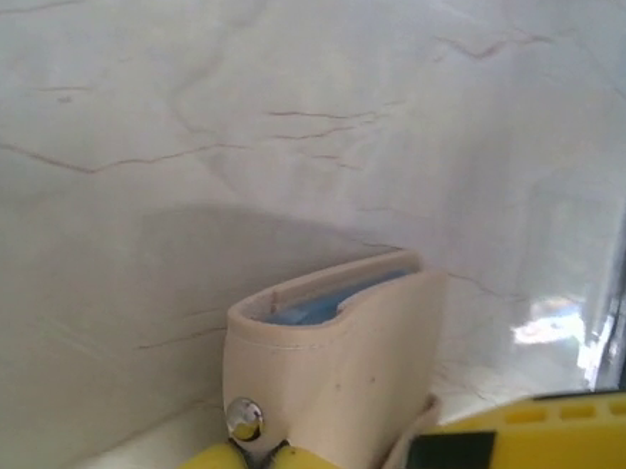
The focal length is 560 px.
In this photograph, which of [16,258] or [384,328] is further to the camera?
[384,328]

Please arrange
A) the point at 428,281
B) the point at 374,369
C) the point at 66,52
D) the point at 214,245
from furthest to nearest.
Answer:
the point at 428,281
the point at 374,369
the point at 214,245
the point at 66,52

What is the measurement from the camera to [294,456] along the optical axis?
0.273ft

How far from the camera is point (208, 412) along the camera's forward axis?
109 mm

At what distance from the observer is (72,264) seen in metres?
0.083

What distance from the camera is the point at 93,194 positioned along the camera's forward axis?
84mm

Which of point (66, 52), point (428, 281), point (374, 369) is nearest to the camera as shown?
point (66, 52)

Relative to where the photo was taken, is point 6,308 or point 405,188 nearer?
point 6,308

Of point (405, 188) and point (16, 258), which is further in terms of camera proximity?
point (405, 188)

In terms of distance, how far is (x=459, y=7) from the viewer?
0.139m

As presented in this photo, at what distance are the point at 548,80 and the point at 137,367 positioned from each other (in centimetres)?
14.7

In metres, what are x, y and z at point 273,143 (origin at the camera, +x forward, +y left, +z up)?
(0.107, 0.008, 0.017)

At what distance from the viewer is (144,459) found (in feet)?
0.328

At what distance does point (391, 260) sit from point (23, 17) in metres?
0.096

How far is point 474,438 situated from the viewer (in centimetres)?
13.8

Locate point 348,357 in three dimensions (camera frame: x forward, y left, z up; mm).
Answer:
(110, -7, -24)

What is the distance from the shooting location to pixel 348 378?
0.366 feet

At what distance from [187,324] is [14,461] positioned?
36 mm

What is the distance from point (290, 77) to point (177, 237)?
37mm

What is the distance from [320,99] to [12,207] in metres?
0.062

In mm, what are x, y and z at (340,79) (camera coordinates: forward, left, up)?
(116, -5, 31)

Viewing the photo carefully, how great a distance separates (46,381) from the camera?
84mm

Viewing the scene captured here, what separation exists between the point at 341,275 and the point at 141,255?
0.162 feet
